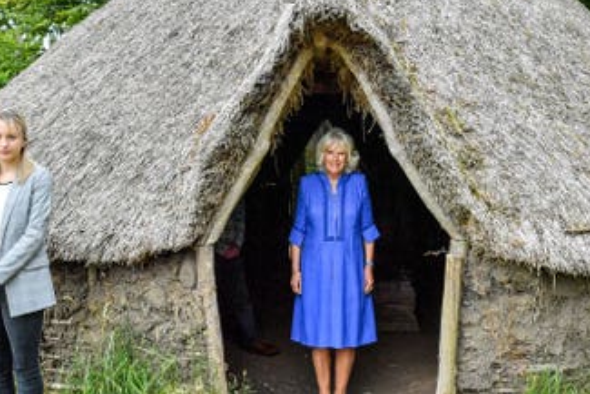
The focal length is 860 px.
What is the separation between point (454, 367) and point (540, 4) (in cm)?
344

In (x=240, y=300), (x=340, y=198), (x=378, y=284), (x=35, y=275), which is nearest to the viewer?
(x=35, y=275)

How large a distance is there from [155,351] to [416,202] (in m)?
4.87

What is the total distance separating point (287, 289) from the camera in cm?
945

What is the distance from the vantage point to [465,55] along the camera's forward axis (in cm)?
601

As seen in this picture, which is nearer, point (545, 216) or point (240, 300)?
point (545, 216)

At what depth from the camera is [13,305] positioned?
471 cm

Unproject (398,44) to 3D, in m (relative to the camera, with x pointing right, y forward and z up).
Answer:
(0.71, 5.83, 1.05)

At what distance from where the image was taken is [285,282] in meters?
9.58

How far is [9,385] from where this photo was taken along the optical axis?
4.94 m

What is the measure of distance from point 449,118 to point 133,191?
2.07 meters

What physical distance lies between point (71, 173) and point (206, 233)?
131 cm

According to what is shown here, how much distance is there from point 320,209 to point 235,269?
1.79 meters

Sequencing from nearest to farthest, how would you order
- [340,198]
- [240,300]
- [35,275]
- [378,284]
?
[35,275] → [340,198] → [240,300] → [378,284]

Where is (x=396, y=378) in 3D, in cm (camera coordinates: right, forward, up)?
(78, 661, -137)

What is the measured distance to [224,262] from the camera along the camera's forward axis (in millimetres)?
7253

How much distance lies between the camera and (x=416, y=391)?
6.29m

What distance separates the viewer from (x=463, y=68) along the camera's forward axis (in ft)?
19.3

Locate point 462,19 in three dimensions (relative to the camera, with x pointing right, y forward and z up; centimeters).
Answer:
(124, 630, 132)

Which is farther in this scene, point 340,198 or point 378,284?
point 378,284

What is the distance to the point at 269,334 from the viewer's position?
7.89 meters

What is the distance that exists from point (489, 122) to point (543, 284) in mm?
1104

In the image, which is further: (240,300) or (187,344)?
(240,300)
